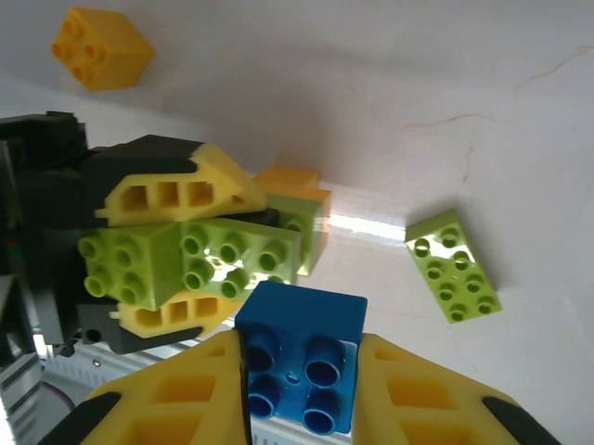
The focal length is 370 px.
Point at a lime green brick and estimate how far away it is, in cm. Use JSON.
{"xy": [438, 243], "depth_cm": 20.6}
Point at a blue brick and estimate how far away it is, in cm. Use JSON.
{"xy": [302, 334], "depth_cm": 8.5}
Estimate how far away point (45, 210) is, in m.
0.12
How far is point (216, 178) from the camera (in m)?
0.14
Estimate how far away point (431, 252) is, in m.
0.21
